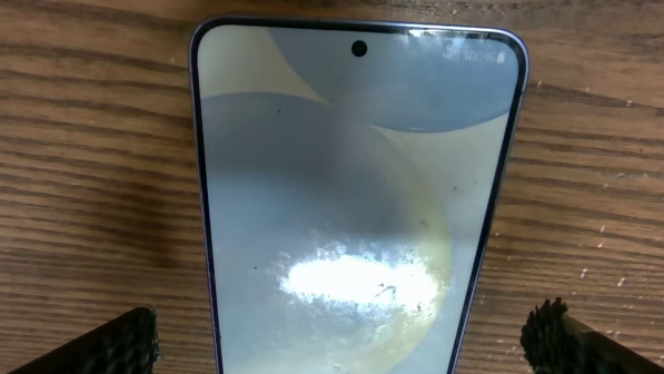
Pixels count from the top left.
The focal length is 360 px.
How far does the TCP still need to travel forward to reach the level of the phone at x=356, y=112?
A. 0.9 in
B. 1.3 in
A
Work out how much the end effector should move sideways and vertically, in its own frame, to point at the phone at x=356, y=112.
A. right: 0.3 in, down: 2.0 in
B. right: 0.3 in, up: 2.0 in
B
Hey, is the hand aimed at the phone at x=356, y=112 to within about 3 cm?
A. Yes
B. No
B
